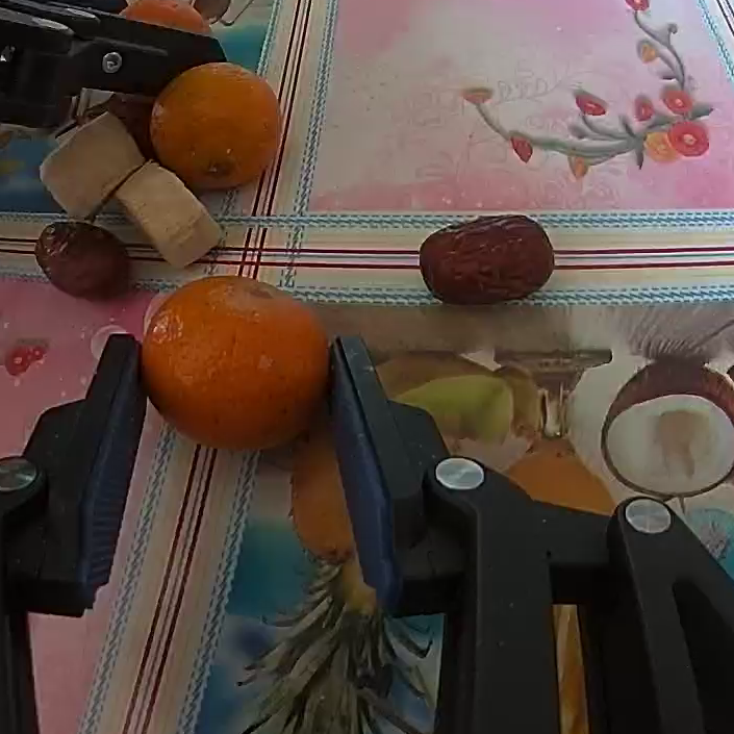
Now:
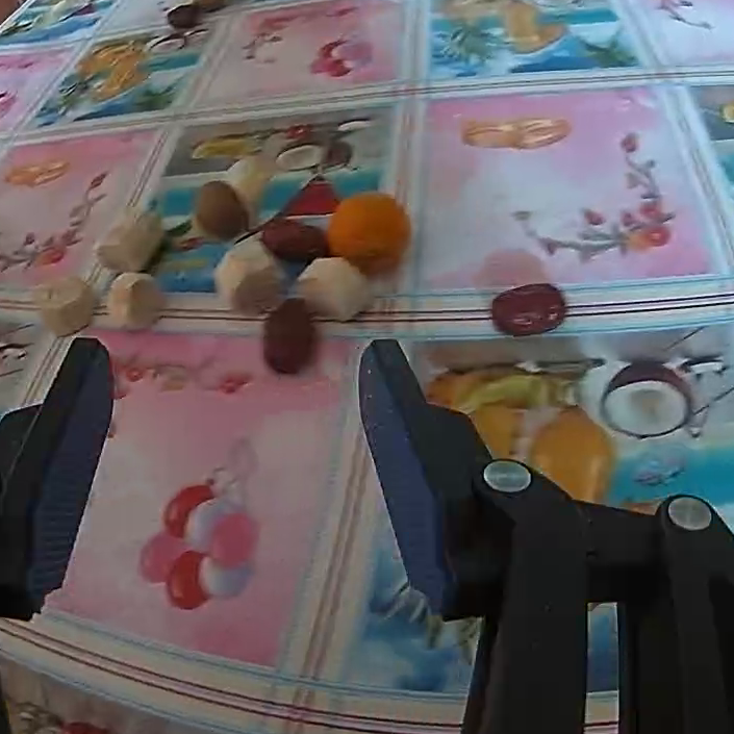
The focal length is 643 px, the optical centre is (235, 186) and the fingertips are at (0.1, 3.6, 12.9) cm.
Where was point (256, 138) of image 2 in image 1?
out of view
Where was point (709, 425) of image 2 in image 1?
out of view
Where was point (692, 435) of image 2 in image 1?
out of view
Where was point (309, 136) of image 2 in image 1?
out of view
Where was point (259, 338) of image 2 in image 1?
[57, 287]
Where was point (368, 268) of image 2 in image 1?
[225, 176]
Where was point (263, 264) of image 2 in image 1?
[84, 172]
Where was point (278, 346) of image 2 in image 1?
[82, 299]
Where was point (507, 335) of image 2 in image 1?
[448, 299]
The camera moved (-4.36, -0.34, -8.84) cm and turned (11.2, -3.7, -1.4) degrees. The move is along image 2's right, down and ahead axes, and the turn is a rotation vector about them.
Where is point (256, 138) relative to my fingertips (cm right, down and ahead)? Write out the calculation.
Match in image 1: out of view, so can't triangulate
Depth: about 34.1 cm
Right of the camera = (x - centre x) * depth / focal length = (256 - 235) * 34.1 / 643 = 1.1 cm
Down from the camera = (y - centre y) * depth / focal length = (138 - 186) * 34.1 / 643 = -2.5 cm
Offset = (right, down, depth) - fingertips = (1.1, -2.5, 34.1) - (0.1, 3.6, 12.9) = (1.0, -6.1, 21.2) cm
Between the fingers? no
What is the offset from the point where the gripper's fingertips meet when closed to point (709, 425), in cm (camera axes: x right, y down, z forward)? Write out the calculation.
Match in image 1: out of view, so can't triangulate
Depth: about 14.9 cm
Right of the camera: about 14.7 cm
Down from the camera: about 7.4 cm
Offset = (right, down, depth) - fingertips = (14.7, 7.4, 14.9) - (0.1, 3.6, 12.9) = (14.6, 3.8, 2.0) cm
Between the fingers? no
